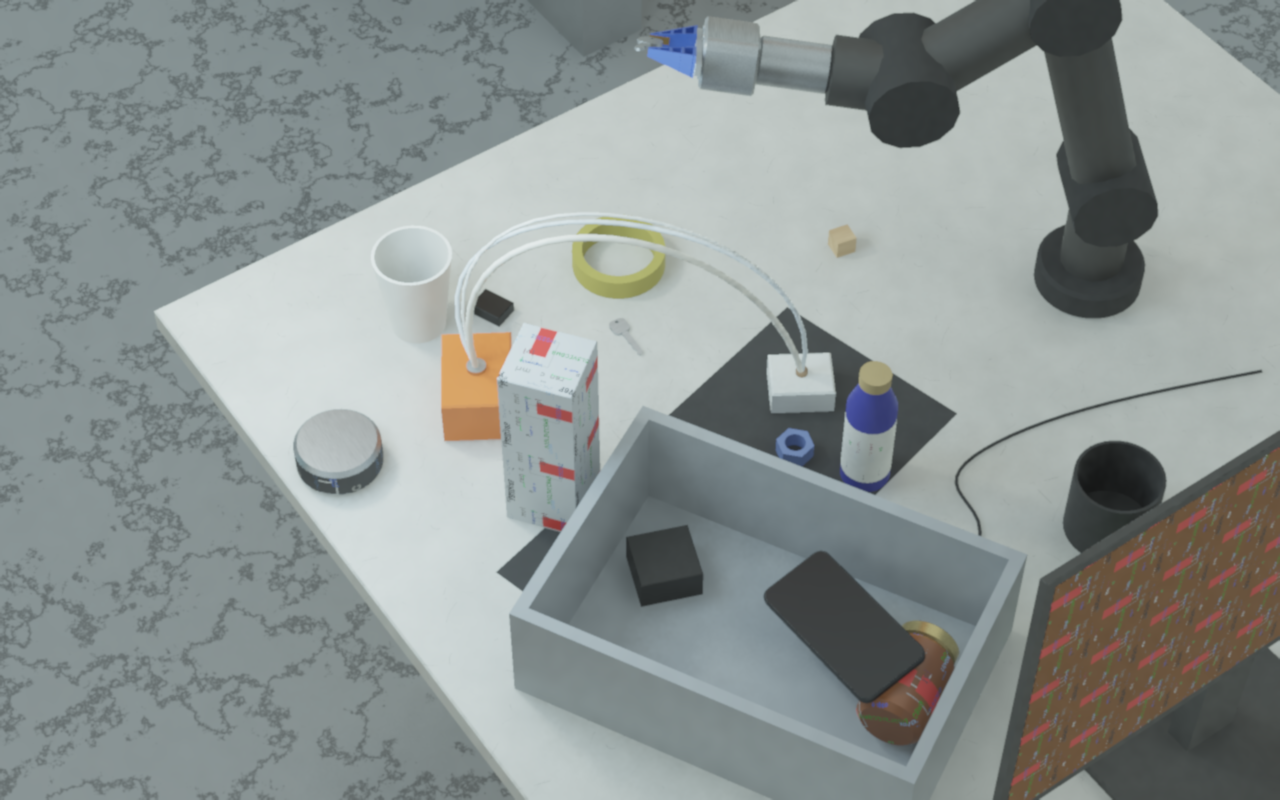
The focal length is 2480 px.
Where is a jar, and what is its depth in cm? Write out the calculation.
Position in the image: (914, 691)
Endpoints: (879, 739), (936, 625)
Apparent size = sqrt((936 - 879)**2 + (739 - 625)**2) = 127 px
Actual size ~ 11.4 cm
Distance from the camera = focal length * actual size / apparent size = 2480 * 11.4 / 127 = 222.6 cm
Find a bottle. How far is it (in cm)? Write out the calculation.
Position in the image: (869, 429)
Endpoints: (845, 423), (895, 429)
Apparent size = sqrt((895 - 845)**2 + (429 - 423)**2) = 50 px
Actual size ~ 4.7 cm
Distance from the camera = focal length * actual size / apparent size = 2480 * 4.7 / 50 = 233.1 cm
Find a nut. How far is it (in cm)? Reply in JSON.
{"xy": [798, 440], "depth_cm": 241.7}
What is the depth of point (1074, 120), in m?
2.339
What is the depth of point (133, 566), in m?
3.257
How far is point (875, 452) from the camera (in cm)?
233.9
